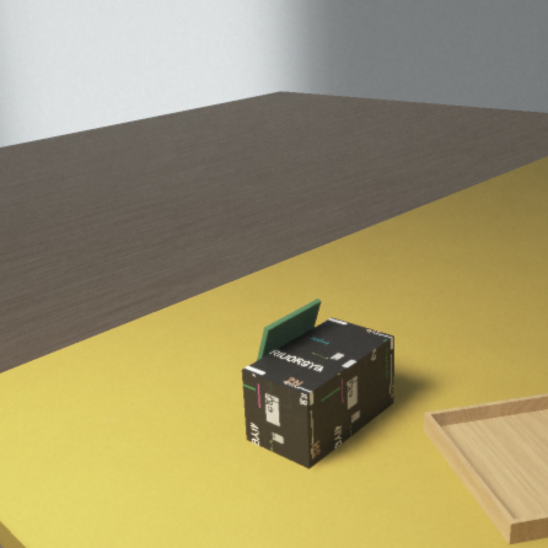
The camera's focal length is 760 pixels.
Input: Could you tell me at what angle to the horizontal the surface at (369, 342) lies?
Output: about 0°
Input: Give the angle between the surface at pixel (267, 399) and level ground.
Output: about 90°
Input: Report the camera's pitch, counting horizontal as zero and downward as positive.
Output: about 21°
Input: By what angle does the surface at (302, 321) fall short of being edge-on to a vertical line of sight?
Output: about 17°
